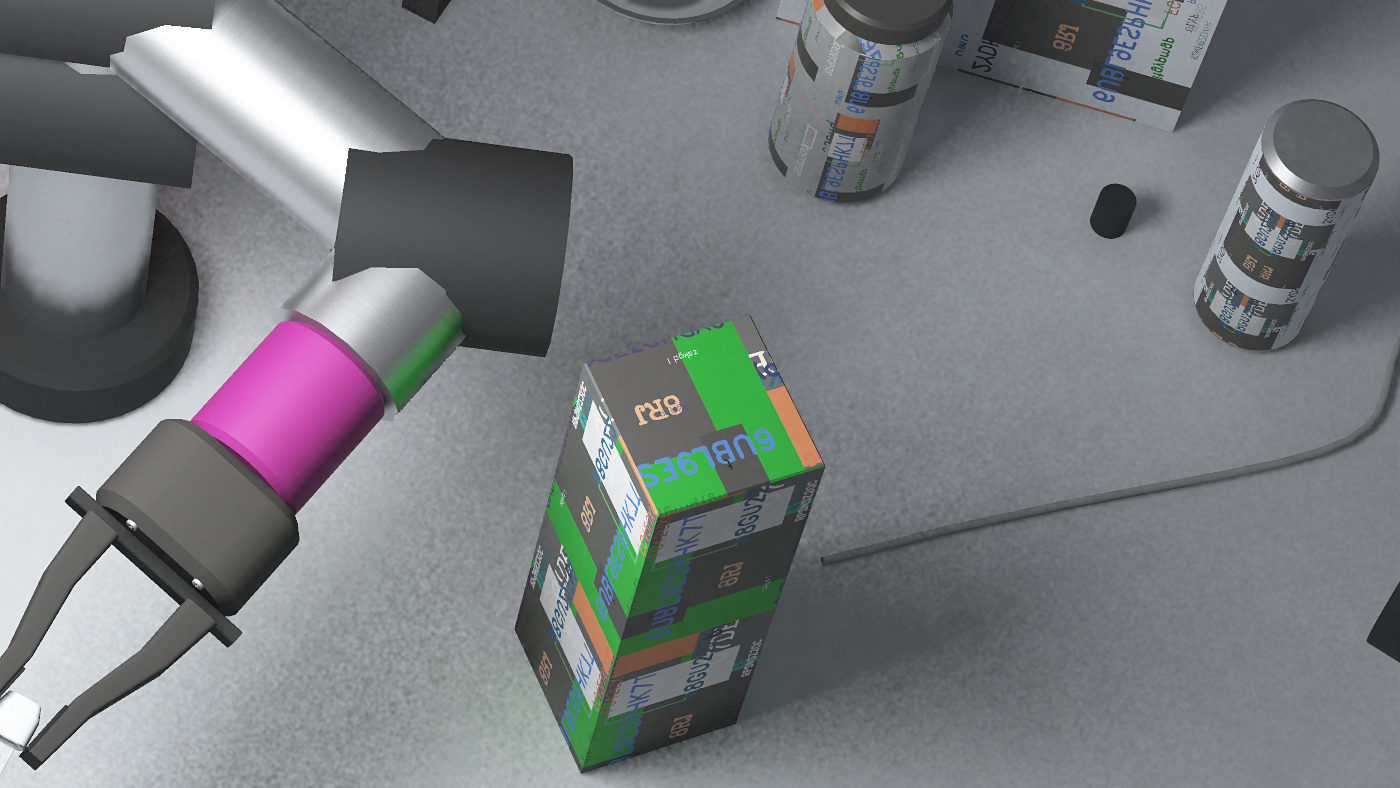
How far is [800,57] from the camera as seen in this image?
2.28m

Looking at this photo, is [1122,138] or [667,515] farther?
[1122,138]

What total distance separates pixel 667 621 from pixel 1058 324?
0.33 metres

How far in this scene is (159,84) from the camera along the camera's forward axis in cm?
203.0

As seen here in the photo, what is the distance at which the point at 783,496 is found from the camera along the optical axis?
202.0cm

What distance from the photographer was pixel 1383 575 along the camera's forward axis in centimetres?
228.8

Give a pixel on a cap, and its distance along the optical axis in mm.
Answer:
(1113, 211), 2343 mm

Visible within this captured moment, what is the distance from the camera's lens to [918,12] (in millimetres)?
2233

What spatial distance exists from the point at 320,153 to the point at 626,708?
10.98 inches

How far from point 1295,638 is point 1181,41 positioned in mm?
282

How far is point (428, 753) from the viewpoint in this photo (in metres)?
2.17

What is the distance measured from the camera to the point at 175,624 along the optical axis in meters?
1.98

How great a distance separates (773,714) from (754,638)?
0.277 ft

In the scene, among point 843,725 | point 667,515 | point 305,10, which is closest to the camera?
point 667,515

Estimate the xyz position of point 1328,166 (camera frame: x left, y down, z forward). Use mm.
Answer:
(-274, -99, 2233)

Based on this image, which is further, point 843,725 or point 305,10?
point 305,10

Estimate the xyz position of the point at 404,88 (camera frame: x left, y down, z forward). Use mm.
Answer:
(135, -139, 2342)

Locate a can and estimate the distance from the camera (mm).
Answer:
(1286,224), 2249 mm

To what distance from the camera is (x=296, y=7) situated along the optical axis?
235.6 cm
